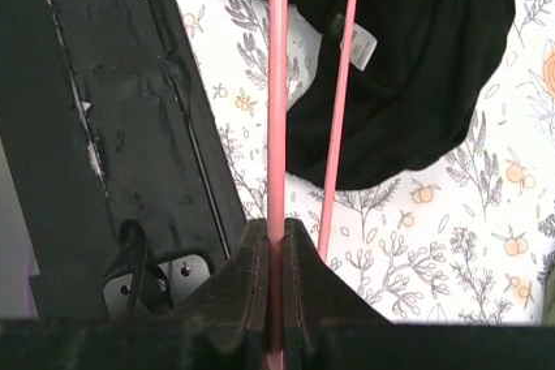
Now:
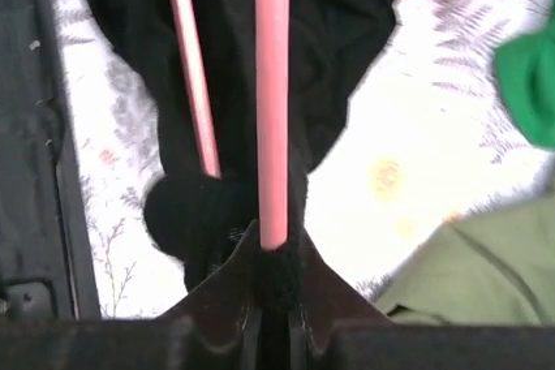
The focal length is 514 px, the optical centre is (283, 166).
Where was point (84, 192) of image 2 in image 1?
[225, 146]
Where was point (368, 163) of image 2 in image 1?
[543, 58]
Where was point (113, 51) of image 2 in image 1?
out of view
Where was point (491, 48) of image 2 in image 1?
out of view
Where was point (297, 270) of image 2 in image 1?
on the gripper
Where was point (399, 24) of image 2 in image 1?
out of view
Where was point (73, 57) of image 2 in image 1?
out of view
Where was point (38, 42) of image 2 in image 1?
out of view
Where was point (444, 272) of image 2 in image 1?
out of view
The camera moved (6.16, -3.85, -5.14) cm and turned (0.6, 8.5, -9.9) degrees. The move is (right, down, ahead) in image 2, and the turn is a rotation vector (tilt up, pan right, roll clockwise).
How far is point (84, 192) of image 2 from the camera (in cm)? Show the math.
Match in image 1: (225, 146)
Lens distortion: small
With the camera's turn undone = (225, 146) rotated by (-0.6, -8.5, 9.9) degrees = (150, 134)
Parallax in x = 150 − 84 = 66 px
Pixels from centre = 150 − 283 = -133 px
Depth = (focal length × move right − pixels from centre × move ahead) ÷ parallax = (514 × 6.16 − (-133) × (-5.14)) ÷ 66 = (3166.24 − 683.62) ÷ 66 = 2482.62 ÷ 66 = 37.6 cm
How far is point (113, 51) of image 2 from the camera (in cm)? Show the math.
Match in image 1: out of view, so can't triangulate
Depth ≈ 37.3 cm
